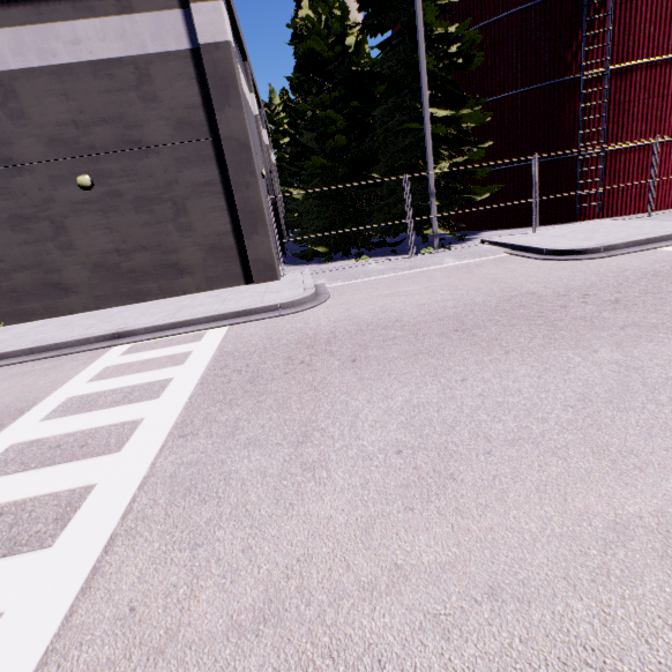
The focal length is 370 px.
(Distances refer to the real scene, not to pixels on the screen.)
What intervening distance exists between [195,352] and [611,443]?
7.27 m

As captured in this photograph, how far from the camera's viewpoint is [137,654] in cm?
248

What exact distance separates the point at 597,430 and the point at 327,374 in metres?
3.59

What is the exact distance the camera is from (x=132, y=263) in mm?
13022

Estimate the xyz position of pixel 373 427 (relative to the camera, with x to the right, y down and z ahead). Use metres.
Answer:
(0.45, 1.07, 4.38)

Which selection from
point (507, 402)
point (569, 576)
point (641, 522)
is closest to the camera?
point (569, 576)

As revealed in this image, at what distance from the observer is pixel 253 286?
13.0 metres

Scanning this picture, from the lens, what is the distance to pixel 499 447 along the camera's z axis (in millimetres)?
3707

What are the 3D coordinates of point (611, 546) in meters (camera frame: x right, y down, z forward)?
(1.92, 1.47, 2.58)

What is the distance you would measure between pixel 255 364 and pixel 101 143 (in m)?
10.2

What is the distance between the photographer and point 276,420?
16.0 ft

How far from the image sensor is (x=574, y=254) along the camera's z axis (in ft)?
35.2

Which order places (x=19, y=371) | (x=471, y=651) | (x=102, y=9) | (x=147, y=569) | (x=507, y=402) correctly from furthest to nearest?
(x=102, y=9) > (x=19, y=371) > (x=507, y=402) > (x=147, y=569) > (x=471, y=651)

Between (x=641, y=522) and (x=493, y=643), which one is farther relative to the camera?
(x=641, y=522)

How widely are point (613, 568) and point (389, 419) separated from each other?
2411 mm

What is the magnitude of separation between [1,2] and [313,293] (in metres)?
12.1

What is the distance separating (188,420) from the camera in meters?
5.26

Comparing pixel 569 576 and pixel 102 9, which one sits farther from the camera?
pixel 102 9

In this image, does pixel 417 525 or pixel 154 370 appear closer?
pixel 417 525

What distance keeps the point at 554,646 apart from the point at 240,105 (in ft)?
45.4

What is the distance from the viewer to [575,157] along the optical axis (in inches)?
633

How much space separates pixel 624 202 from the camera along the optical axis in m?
16.2

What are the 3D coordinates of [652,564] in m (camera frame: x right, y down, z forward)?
(2.09, 1.50, 2.43)
